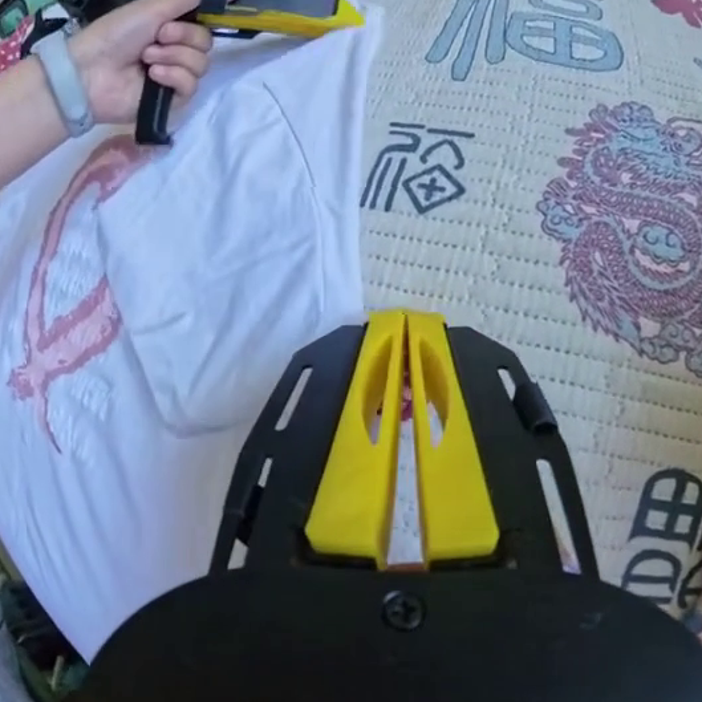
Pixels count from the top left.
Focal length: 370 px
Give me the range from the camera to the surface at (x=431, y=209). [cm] 19.4 cm
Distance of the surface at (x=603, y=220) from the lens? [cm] 16.1 cm
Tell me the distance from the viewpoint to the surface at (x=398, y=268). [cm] 19.3 cm
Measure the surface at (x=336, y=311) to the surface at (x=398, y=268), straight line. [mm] 40 mm
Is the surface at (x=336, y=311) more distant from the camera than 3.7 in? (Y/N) Y
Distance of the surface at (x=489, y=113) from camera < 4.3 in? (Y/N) N
